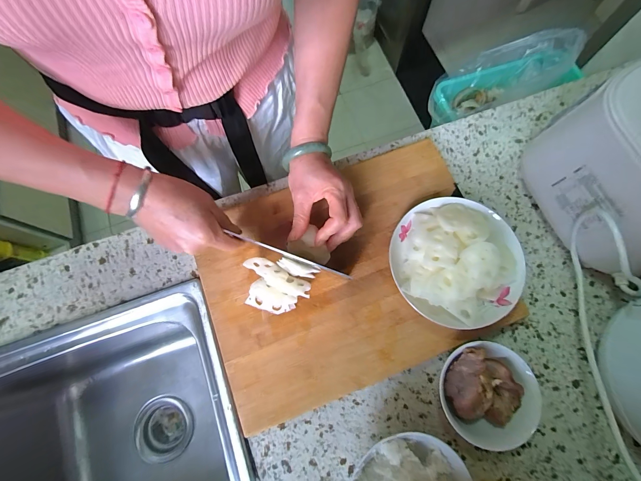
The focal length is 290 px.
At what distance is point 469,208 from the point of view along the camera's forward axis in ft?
1.306

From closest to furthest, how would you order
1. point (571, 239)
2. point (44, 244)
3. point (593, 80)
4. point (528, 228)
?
1. point (571, 239)
2. point (528, 228)
3. point (593, 80)
4. point (44, 244)

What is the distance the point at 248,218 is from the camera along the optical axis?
0.430 m

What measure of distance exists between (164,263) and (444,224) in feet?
1.323

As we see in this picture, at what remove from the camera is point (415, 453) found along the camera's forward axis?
335mm

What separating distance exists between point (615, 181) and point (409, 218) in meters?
0.221

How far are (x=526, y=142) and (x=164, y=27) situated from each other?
21.01 inches

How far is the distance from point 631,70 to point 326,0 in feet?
1.112

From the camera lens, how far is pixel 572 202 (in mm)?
387

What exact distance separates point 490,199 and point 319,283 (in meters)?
0.300

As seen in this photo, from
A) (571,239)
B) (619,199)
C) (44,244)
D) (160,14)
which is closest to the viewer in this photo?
(160,14)

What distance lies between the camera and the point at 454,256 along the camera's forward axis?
0.363 metres

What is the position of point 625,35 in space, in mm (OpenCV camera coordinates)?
(676, -453, 652)

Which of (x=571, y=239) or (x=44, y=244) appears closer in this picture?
(x=571, y=239)

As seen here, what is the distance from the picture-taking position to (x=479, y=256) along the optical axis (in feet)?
1.173

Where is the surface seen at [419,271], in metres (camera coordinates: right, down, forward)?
(0.126, 0.040, 0.375)

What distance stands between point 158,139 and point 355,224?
25.9 centimetres

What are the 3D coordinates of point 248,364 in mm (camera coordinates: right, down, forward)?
(-92, 160, 378)

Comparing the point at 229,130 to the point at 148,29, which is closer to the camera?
the point at 148,29

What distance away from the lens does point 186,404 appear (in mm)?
573

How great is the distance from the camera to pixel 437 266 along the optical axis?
0.365 m

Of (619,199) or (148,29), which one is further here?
(619,199)

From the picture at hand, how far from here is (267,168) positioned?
504 mm
